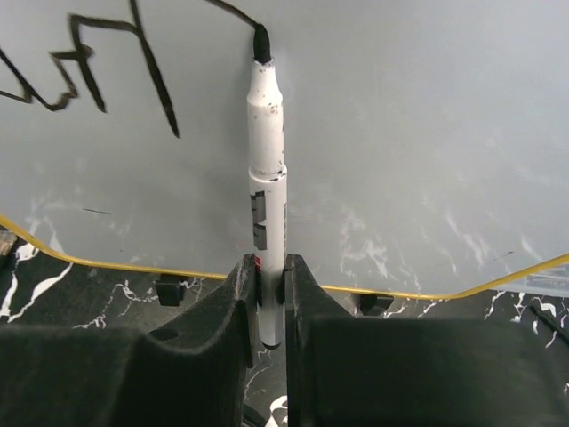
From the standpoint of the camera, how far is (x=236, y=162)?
4.86 inches

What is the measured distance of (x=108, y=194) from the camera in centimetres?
15.2

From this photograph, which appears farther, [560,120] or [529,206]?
[529,206]

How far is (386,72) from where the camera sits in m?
0.085

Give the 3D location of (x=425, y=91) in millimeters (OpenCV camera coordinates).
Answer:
(33, -28, 89)

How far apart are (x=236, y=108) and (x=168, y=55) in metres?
0.021

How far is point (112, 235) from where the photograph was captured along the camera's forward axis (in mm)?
200

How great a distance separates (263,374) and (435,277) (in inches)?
5.69

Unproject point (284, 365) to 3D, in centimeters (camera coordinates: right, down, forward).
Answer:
(0.0, 11.4, 28.8)

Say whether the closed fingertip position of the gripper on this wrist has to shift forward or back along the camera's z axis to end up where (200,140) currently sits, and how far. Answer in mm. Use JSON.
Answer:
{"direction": "back", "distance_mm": 36}

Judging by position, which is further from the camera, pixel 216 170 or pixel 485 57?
pixel 216 170

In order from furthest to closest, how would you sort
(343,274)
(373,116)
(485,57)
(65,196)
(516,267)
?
1. (343,274)
2. (516,267)
3. (65,196)
4. (373,116)
5. (485,57)

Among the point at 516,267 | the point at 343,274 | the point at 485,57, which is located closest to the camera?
the point at 485,57

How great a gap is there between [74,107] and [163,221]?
79 mm

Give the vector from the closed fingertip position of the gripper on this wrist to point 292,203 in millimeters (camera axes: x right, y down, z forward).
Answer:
(8, -23, 1)

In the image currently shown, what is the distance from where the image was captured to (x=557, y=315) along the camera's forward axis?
314 mm

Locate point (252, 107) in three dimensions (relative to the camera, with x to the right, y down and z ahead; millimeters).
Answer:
(-8, -25, 90)

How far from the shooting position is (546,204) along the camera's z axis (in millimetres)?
136

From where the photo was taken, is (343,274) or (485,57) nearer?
(485,57)

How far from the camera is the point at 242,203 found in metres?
0.153

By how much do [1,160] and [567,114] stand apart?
0.171 meters

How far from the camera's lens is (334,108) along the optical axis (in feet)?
0.321

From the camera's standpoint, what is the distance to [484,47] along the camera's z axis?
0.076 metres

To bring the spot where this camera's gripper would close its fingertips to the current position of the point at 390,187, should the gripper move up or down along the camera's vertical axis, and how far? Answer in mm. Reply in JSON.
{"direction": "up", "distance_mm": 28}

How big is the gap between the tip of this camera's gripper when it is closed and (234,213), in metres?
0.029

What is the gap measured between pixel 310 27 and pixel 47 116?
0.078m

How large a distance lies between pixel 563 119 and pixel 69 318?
30.3 centimetres
